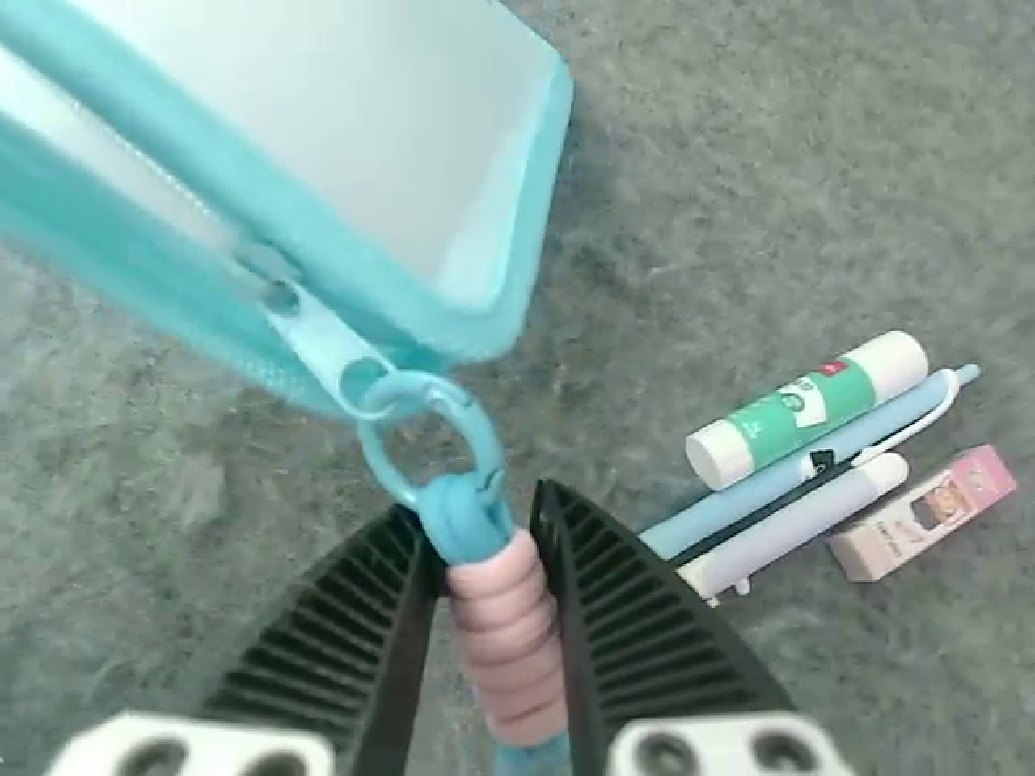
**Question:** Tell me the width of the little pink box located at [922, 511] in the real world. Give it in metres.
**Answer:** Best guess: 0.017 m.

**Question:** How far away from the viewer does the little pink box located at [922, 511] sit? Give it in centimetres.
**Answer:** 22.8 cm, roughly.

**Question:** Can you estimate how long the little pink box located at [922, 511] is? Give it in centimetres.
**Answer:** About 6.5 cm, I think.

